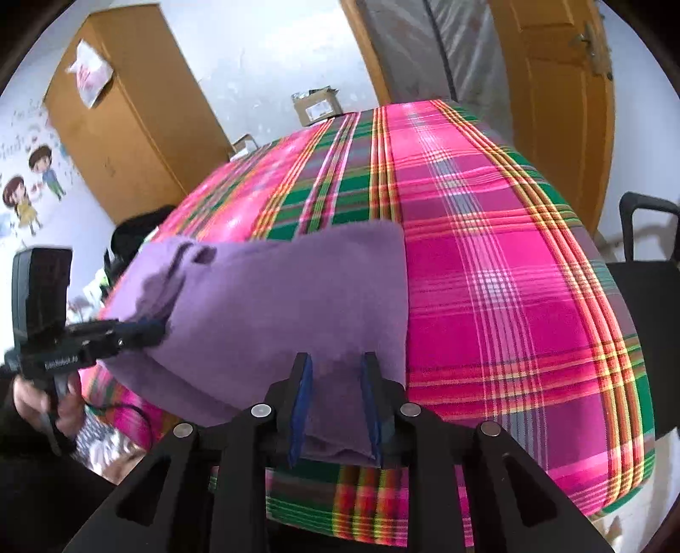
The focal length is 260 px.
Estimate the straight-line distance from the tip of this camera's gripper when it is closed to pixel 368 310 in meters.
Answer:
0.03

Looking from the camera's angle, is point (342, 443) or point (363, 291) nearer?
point (342, 443)

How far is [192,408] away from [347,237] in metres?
0.16

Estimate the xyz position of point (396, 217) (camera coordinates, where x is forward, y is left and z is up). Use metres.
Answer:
(0.222, -0.050, 0.066)

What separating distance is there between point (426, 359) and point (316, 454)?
76 mm

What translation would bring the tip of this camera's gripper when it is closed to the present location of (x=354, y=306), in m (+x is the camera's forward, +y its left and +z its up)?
(0.012, -0.007, 0.029)

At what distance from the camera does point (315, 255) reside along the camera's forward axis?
170mm

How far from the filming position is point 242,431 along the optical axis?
66 mm

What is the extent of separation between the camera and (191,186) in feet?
3.70

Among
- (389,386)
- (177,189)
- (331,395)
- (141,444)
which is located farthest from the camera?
(177,189)

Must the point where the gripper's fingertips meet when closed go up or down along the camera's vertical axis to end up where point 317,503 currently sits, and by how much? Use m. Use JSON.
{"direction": "down", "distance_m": 0.068}

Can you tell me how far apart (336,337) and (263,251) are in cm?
10.8

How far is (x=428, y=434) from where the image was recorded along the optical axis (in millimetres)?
65

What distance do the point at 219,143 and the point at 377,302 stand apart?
5.456 ft

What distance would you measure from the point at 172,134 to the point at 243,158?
0.74m

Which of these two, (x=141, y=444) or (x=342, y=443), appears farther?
(x=141, y=444)

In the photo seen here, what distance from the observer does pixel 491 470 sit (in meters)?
0.05

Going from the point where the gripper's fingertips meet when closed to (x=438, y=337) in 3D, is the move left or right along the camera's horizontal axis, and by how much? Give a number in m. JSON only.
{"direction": "right", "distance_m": 0.055}

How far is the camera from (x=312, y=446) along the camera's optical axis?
11.2 cm

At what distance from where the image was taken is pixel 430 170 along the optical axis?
0.852 ft

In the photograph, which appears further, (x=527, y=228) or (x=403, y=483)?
(x=527, y=228)

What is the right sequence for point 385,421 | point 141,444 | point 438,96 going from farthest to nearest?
point 438,96 > point 141,444 > point 385,421

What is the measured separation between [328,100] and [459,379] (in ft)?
4.49

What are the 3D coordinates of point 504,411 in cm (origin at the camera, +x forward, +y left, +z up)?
(9.9, -8.0, -5.7)

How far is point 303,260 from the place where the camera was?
172mm

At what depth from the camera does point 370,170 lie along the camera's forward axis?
303 millimetres

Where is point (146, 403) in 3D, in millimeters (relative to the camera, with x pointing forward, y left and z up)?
(170, 170, -98)
